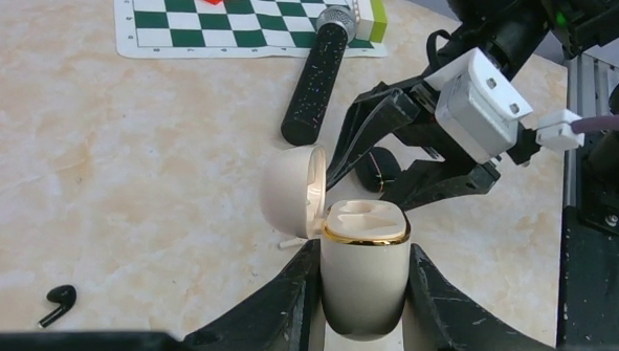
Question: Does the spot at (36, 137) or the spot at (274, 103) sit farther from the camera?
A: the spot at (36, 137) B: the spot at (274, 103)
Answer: B

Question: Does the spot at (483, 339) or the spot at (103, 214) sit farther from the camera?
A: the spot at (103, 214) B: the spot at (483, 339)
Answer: A

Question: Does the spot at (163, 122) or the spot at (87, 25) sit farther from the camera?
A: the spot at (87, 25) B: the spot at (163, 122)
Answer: A

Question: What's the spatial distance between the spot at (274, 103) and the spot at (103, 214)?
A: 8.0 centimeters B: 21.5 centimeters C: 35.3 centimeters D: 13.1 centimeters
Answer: B

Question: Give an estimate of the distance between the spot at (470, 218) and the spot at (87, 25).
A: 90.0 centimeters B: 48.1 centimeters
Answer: B

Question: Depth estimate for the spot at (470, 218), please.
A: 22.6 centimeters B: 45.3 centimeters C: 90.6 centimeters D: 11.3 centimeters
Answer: B

